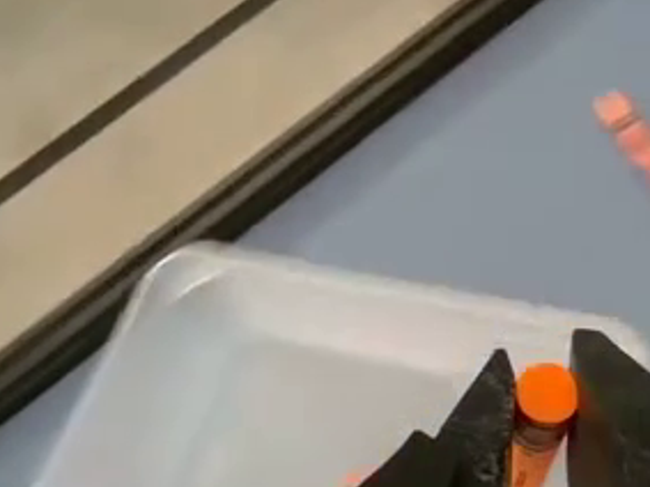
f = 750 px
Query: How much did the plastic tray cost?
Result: The photo can't show what the tray cost.
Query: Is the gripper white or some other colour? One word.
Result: Black
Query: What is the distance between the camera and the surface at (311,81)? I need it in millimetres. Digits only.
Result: 1645
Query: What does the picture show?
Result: A black gripper holds an orange crayon-like stick over a whitish plastic tray on a blue-grey surface, with another reddish-orange stick at the right.
